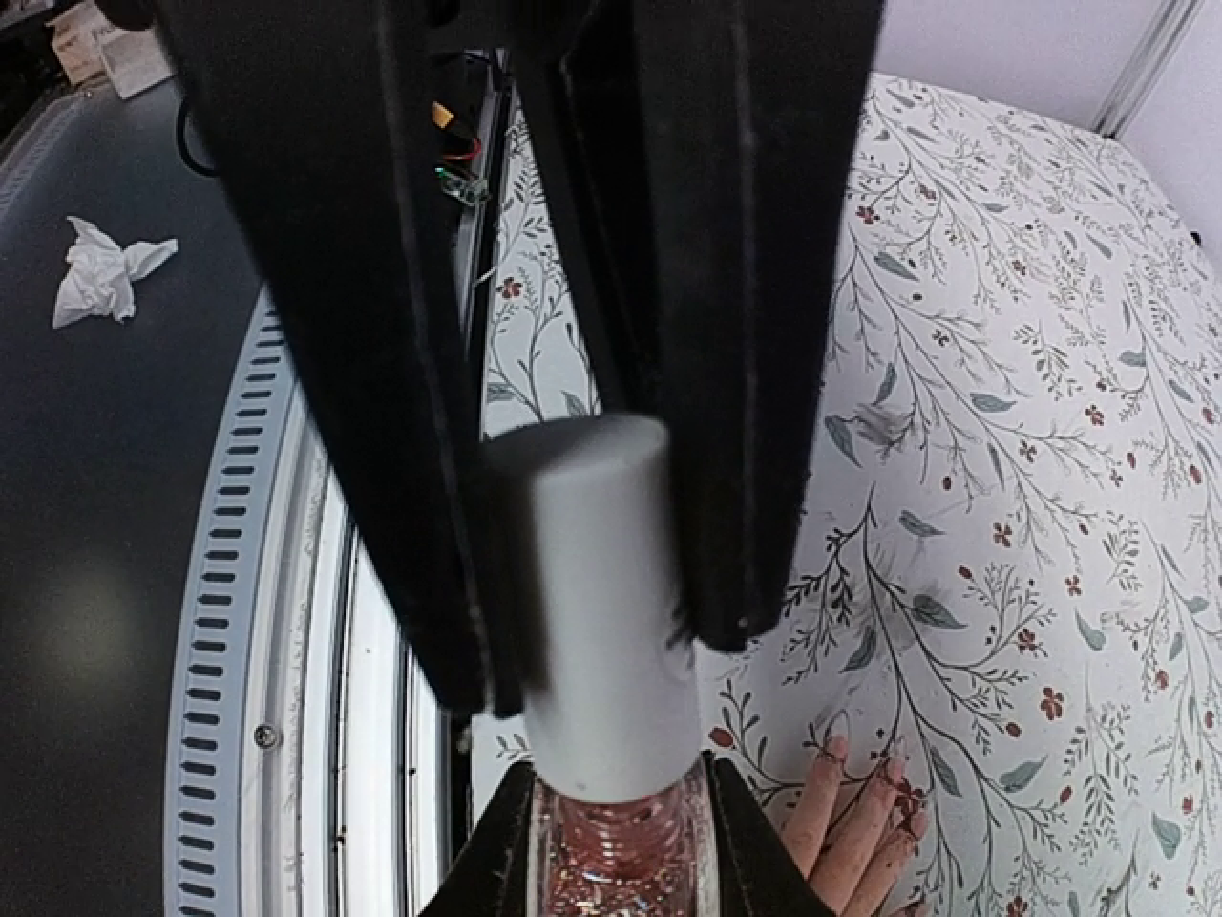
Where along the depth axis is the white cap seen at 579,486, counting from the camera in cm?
~4.1 centimeters.

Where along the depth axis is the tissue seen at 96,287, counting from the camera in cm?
~30.7 centimeters.

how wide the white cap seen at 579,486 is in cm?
~1.2 centimeters.

